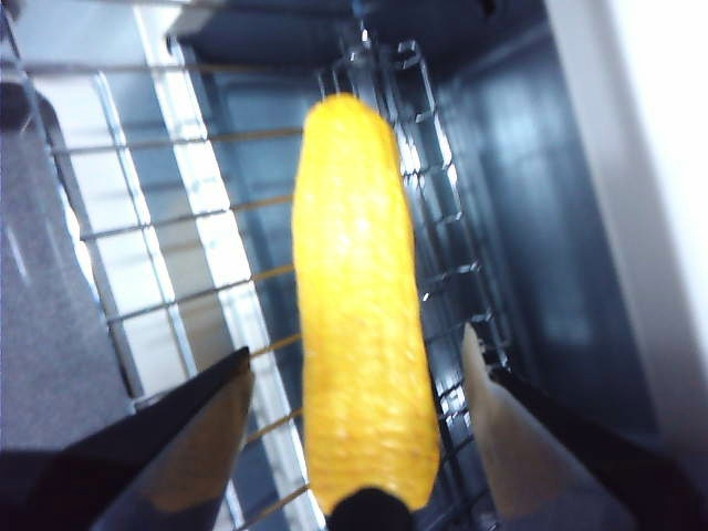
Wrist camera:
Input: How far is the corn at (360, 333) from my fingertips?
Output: 0.8 cm
